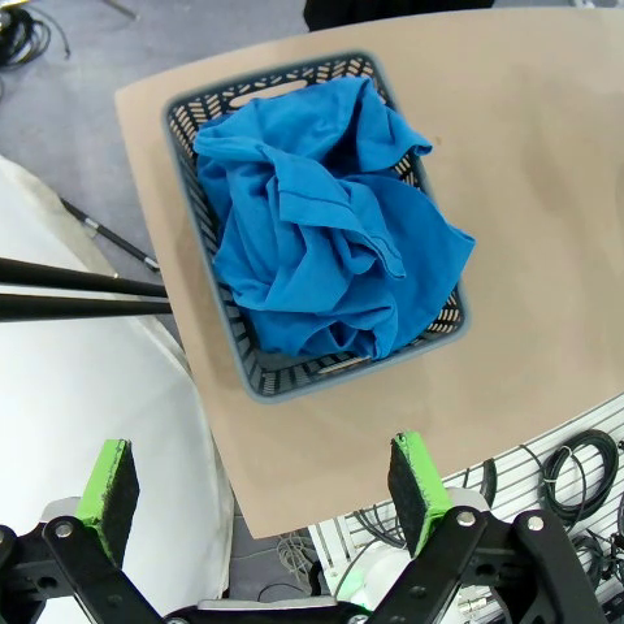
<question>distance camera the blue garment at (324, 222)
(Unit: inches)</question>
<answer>roughly 13.3 in</answer>
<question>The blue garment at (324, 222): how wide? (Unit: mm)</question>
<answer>roughly 201 mm</answer>
